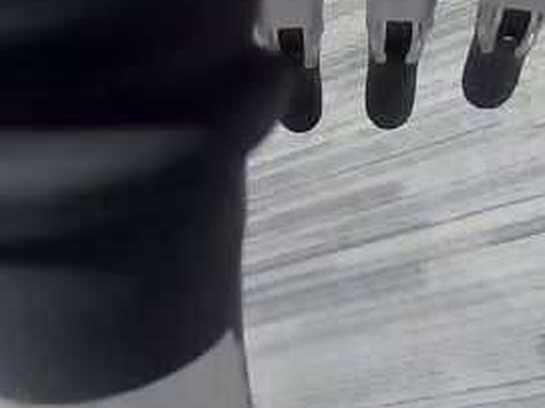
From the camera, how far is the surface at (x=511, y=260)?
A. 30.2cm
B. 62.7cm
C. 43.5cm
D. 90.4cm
B.
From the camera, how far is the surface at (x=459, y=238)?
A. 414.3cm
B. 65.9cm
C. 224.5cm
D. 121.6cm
B.
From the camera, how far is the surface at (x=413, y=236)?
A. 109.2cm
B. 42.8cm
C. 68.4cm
C.
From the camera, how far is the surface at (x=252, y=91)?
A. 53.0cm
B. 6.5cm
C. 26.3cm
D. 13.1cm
B.
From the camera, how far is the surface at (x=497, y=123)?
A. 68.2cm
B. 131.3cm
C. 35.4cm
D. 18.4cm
A.
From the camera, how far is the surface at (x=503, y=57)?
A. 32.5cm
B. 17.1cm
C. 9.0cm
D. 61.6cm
B.
